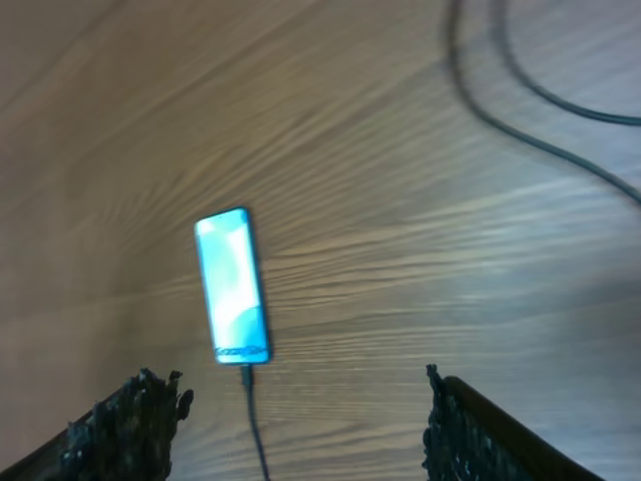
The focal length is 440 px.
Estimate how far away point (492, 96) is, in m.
0.312
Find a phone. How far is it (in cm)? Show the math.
Location: (223, 229)
Edges: (220, 212), (243, 362)
Span in the image = √((243 − 220)² + (362 − 212)²) = 152 px
Actual span ≈ 15.5 cm
Depth = focal length × actual span / span in the image = 440 × 15.5 / 152 = 44.9 cm
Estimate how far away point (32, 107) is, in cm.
70.0
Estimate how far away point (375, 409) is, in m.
0.371
